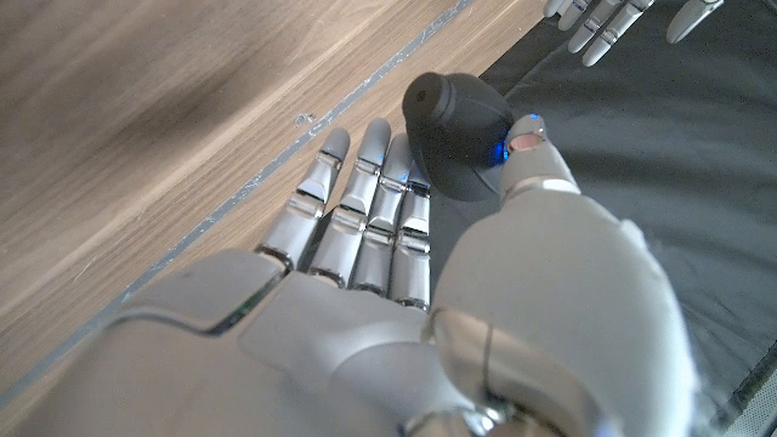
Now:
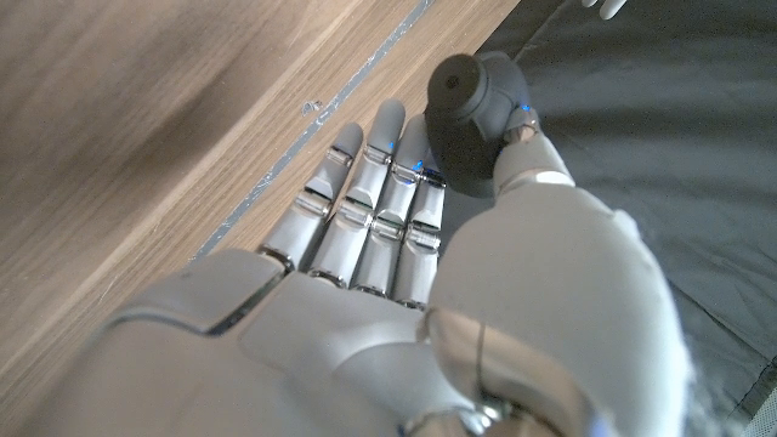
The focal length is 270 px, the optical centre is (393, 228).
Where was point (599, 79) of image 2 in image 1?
[582, 123]
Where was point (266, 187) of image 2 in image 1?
[254, 188]
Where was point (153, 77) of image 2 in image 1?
[155, 80]
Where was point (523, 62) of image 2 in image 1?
[515, 98]
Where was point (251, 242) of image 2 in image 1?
[235, 238]
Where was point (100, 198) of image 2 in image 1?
[89, 183]
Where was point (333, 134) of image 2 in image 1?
[322, 141]
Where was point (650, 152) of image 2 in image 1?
[624, 196]
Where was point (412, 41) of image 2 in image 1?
[408, 69]
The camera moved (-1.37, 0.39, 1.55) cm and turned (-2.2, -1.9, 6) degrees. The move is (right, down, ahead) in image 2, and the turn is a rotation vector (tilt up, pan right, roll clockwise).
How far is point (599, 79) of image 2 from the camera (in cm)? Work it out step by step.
Same point in image 1: (582, 123)
Lens distortion: small, but non-square pixels can throw off triangulation
Depth ≈ 56.9 cm
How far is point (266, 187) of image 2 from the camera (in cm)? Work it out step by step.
Same point in image 1: (254, 188)
Lens distortion: small
With the camera's turn undone = (254, 188) rotated by (2.2, 1.9, -6) degrees = (261, 192)
Disparity in x = 261 − 266 = -5 px, too small to triangulate
Depth ≈ 30.1 cm
